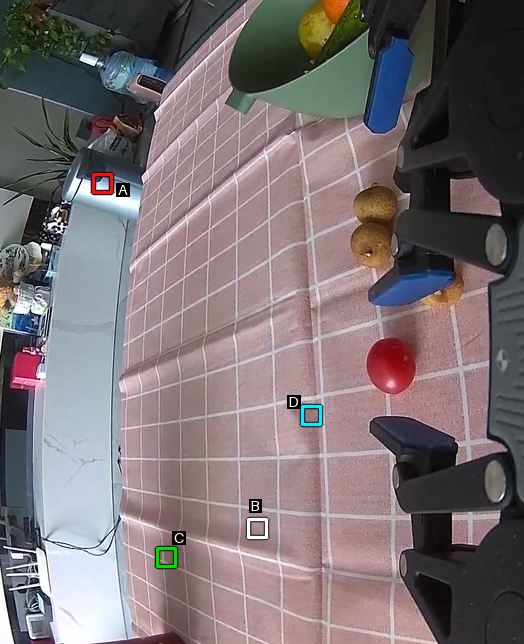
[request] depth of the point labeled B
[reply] about 10.9 in
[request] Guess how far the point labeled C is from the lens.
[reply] about 14.6 in
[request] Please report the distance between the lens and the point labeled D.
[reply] about 10.3 in
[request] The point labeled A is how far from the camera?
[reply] about 60.4 in
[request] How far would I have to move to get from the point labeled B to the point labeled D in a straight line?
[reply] about 4.0 in
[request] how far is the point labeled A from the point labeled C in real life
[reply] about 60.8 in
